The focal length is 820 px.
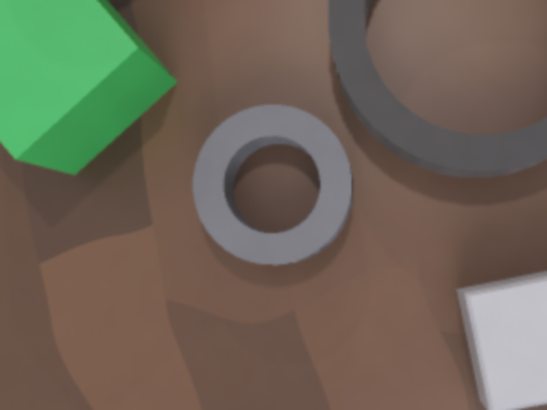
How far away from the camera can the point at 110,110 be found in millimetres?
273

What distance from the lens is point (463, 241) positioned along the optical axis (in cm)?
27.9

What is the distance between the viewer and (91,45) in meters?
0.250

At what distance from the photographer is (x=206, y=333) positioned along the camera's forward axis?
0.947ft

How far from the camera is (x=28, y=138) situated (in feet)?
0.823

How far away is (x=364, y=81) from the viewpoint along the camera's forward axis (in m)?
0.263

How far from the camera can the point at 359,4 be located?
0.265 m
